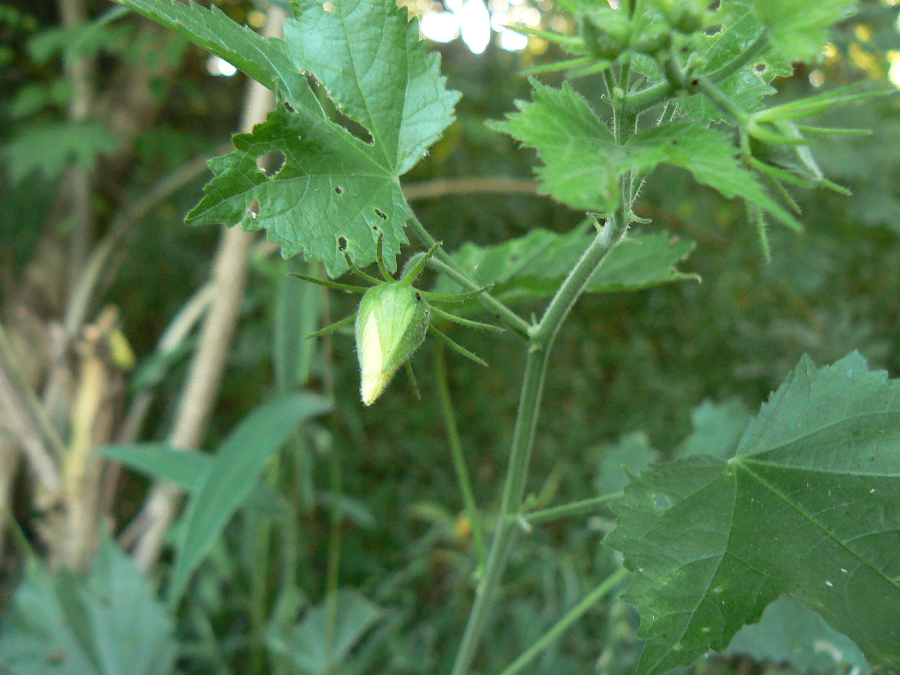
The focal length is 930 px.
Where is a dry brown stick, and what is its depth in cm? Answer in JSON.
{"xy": [210, 343], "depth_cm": 57.5}
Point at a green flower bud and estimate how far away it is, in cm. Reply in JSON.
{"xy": [388, 334], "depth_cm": 24.5}
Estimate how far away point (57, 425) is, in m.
0.614
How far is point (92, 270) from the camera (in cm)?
69.3
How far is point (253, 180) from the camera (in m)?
0.249
